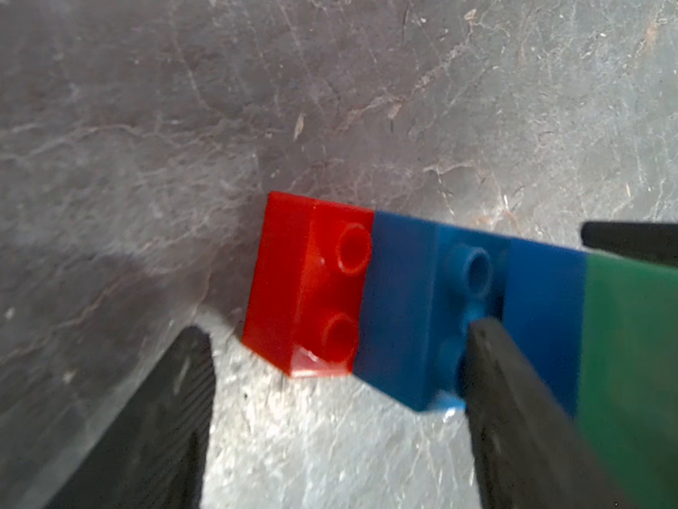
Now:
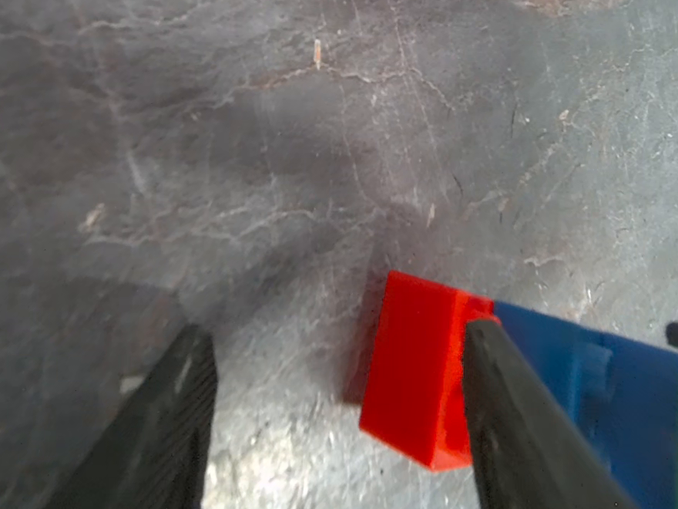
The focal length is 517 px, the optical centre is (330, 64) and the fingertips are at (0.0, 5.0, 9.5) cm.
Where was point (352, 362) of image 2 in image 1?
[200, 286]
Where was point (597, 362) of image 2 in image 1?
[460, 261]
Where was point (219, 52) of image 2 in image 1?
out of view
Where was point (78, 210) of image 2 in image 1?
out of view
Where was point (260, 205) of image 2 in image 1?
[58, 120]
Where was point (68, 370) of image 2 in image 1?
out of view
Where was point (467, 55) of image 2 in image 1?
out of view
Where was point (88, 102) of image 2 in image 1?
out of view
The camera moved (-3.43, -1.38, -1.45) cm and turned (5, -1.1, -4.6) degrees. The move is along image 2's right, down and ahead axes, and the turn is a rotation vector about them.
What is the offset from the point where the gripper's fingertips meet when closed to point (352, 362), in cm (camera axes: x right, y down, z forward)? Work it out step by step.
Match in image 1: (200, 286)
Lens distortion: small
With the camera's turn undone = (200, 286) rotated by (-5, 1.1, 4.6) degrees = (185, 329)
Shift in x = 185 - 352 = -167 px
Pixels from centre = 185 - 330 = -145 px
Depth = (focal length * move right - pixels from centre * move ahead) / shift = (517 * (-3.43) - (-145) * (-1.45)) / (-167) = (-1773.31 - 210.25) / (-167) = -1983.56 / (-167) = 11.9 cm
Right of the camera ~ 0.5 cm
Down from the camera ~ 6.4 cm
From the fingertips = (right, down, depth) - fingertips = (0.5, 6.4, 11.9) - (0.0, 5.0, 9.5) = (0.5, 1.4, 2.4) cm
Between the fingers? no
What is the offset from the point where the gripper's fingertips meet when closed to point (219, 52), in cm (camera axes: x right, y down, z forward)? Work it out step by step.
Match in image 1: out of view, so can't triangulate
Estimated depth ~ 10.6 cm
Right of the camera = (x - centre x) * depth / focal length = (219 - 330) * 10.6 / 517 = -2.3 cm
Down from the camera = (y - centre y) * depth / focal length = (52 - 64) * 10.6 / 517 = -0.2 cm
From the fingertips = (right, down, depth) - fingertips = (-2.3, -0.2, 10.6) - (0.0, 5.0, 9.5) = (-2.3, -5.2, 1.1) cm
Between the fingers? no
